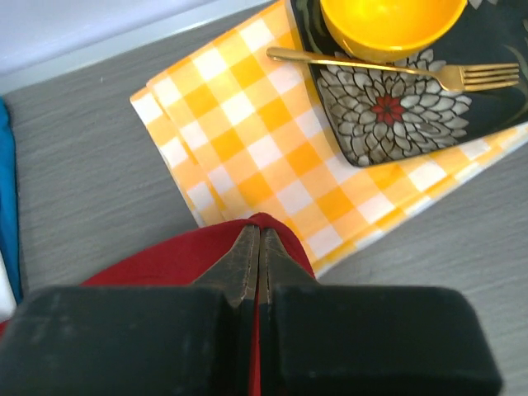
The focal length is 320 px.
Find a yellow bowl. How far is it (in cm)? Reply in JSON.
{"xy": [378, 30], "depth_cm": 25.4}
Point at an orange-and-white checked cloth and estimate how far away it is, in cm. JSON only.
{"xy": [233, 117], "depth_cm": 30.3}
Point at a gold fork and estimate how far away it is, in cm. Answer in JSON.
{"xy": [455, 77], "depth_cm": 28.3}
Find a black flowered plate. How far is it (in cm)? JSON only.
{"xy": [388, 115], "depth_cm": 28.6}
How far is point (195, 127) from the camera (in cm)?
30.6
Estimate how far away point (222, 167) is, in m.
0.30
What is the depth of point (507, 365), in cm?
26.4
